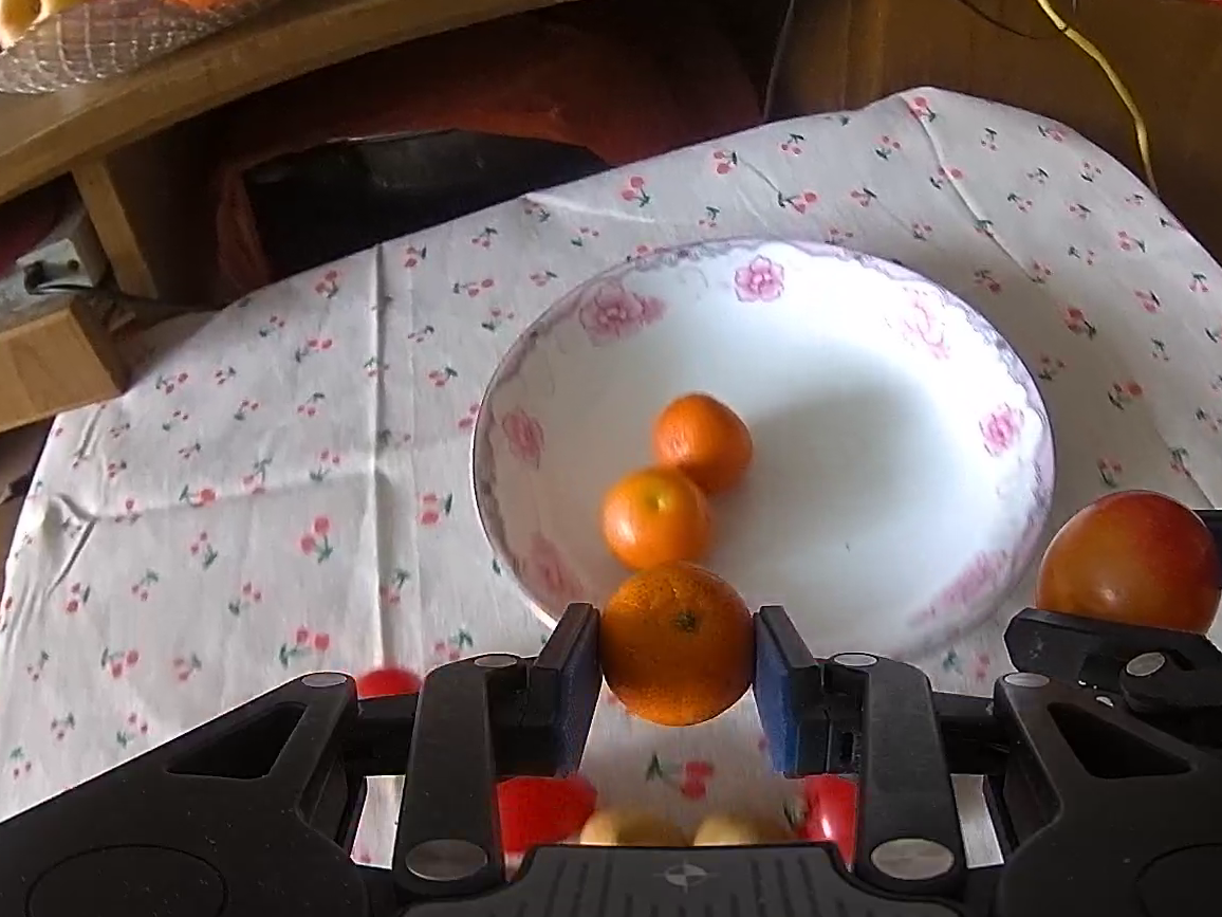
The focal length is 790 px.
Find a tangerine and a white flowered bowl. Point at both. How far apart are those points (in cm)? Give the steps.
Tangerine: pixel (677, 643), depth: about 14.0 cm
White flowered bowl: pixel (888, 510), depth: about 25.0 cm
Offset in the image plane: about 6.9 cm
Depth offset = 25.0 - 14.0 = 11.0 cm
Distance = sqrt(offset in the image plane^2 + depth offset^2) = sqrt(6.9^2 + 11.0^2) = 13.0 cm
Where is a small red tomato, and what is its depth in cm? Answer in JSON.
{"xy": [541, 810], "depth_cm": 18.0}
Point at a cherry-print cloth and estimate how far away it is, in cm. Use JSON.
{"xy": [265, 514], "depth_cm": 26.7}
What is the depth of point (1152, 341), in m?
0.299
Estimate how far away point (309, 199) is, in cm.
39.2
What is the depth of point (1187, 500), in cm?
24.7
